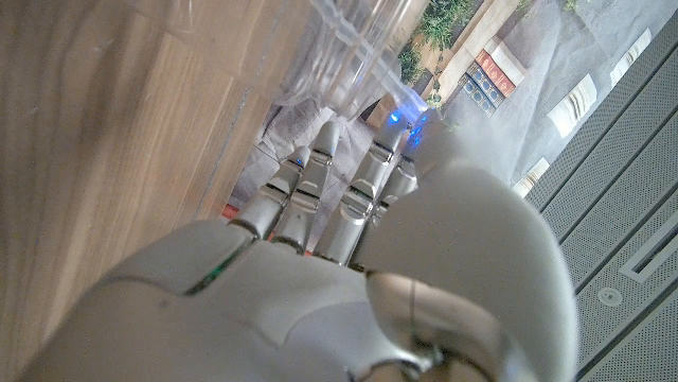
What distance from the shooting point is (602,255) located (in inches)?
43.35

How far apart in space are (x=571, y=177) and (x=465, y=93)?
1.183 meters

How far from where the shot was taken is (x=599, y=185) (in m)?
1.225

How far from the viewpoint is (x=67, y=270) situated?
0.599 feet

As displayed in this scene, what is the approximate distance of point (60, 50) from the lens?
0.359ft

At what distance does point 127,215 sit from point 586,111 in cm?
107.9

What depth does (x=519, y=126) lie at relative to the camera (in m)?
0.706

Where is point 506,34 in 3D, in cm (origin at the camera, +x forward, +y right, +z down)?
(61.7, 42.6, -39.6)

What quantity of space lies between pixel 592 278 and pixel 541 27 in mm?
1099

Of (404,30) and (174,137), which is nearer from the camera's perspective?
(174,137)

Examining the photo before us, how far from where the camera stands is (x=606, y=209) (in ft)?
3.797

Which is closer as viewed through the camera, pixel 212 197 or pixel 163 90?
pixel 163 90

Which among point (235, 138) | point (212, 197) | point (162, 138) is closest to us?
point (162, 138)

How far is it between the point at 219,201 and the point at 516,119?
85.4 cm

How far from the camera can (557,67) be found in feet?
2.142

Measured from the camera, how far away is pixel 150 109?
0.616 ft

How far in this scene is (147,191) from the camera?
0.793 feet

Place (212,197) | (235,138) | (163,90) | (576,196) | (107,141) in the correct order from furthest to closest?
(576,196) > (212,197) > (235,138) > (163,90) > (107,141)

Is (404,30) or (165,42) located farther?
(404,30)

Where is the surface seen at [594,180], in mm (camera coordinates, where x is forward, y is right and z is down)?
(1246, 1322, -90)

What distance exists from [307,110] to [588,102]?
81.5cm

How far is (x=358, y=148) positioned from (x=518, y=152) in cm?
49.9

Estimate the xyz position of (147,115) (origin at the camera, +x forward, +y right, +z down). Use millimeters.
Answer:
(187, -154, -61)
